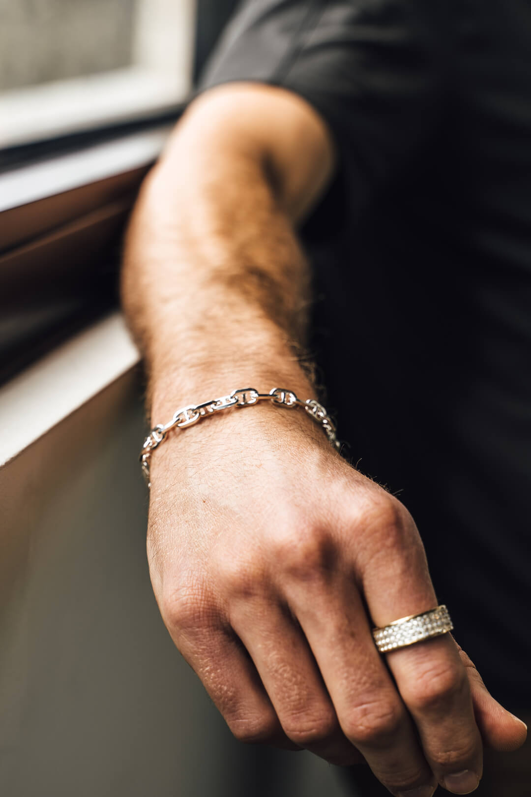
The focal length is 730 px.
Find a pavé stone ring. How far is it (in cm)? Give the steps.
Location: (412, 629)
Edge pixels: (375, 641), (449, 617)
Size in pixels = √((449 - 375)² + (641 - 617)²) = 78 px
Physical size ≈ 2.2 cm
Distance = focal length × physical size / size in pixels = 730 × 2.2 / 78 = 20.6 cm
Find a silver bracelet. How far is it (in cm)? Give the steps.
Location: (237, 402)
Edge pixels: (150, 432), (321, 405)
Size in pixels = √((321 - 150)² + (432 - 405)²) = 173 px
Physical size ≈ 6.2 cm
Distance = focal length × physical size / size in pixels = 730 × 6.2 / 173 = 26.2 cm
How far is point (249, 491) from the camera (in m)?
0.22
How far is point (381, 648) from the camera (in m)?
0.21
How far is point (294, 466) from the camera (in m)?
0.23
